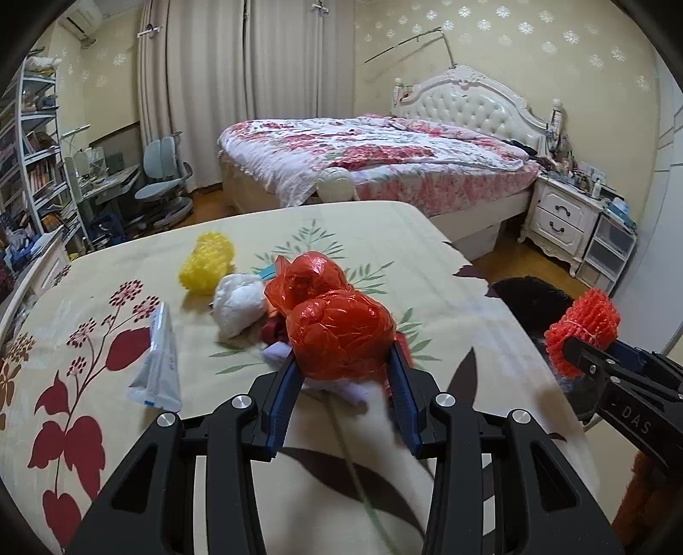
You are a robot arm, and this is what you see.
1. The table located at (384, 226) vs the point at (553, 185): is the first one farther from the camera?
nope
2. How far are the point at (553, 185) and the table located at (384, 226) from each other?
About 170.7 cm, straight-line.
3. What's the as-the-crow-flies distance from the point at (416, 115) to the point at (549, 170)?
~157.2 cm
